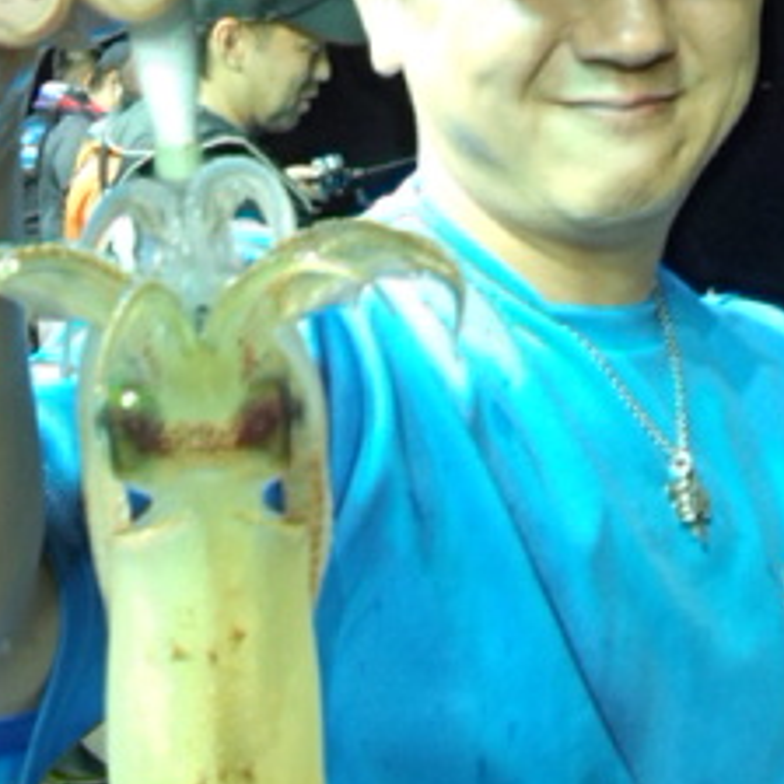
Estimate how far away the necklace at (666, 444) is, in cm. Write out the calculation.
Edge pixels: (656, 309), (711, 519)
Actual size ≈ 10.2 cm
Size in the image = √((711 - 656)² + (519 - 309)²) = 217 px
Focal length ≈ 1660 px
Distance from the camera = focal length × actual size / size in the image = 1660 × 10.2 / 217 = 78.0 cm
